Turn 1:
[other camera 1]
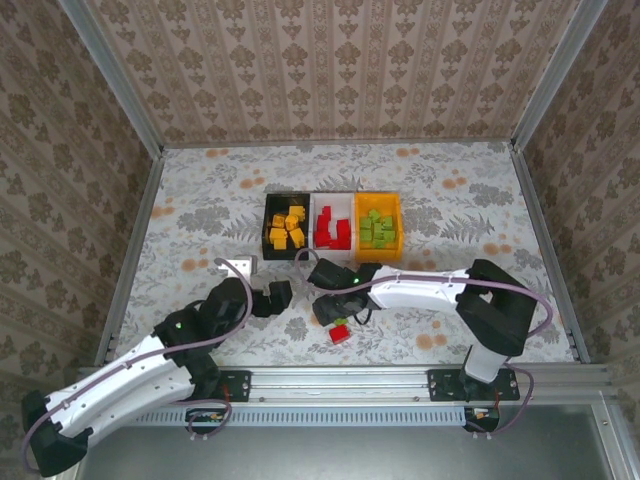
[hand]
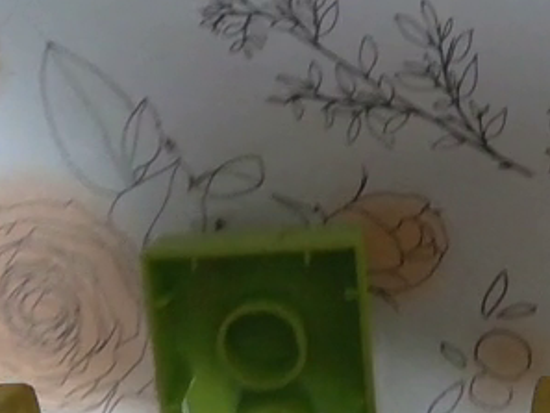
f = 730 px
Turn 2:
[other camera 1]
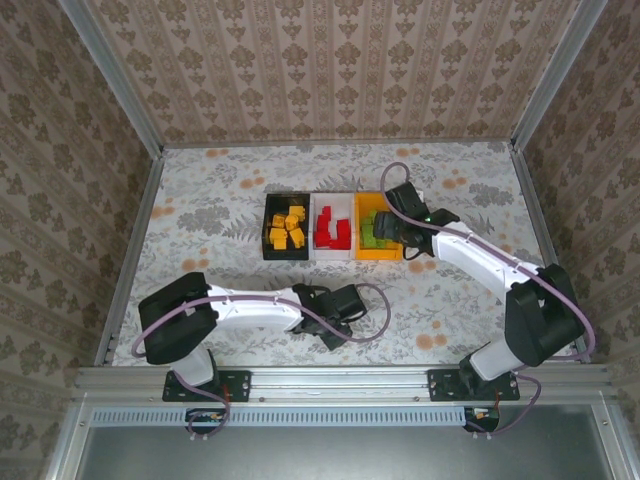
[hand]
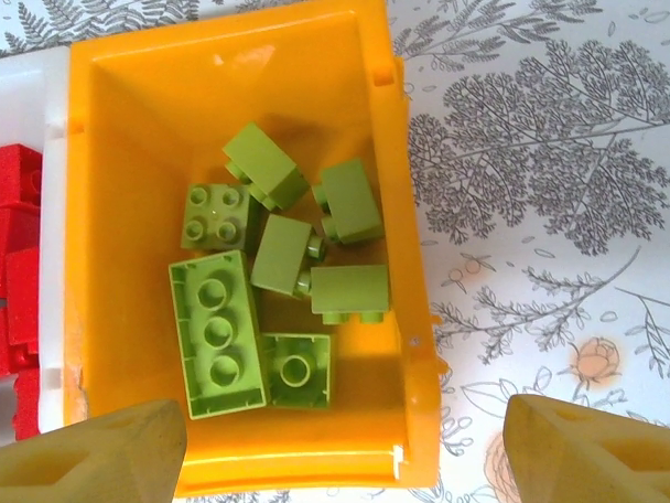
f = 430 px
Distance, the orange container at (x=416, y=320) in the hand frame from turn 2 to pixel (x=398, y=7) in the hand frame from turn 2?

182 millimetres

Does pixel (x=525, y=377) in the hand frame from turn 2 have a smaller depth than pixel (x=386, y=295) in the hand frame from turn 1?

no

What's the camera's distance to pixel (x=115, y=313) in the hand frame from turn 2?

157 millimetres

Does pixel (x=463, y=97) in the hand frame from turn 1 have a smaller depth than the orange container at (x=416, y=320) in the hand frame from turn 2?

yes

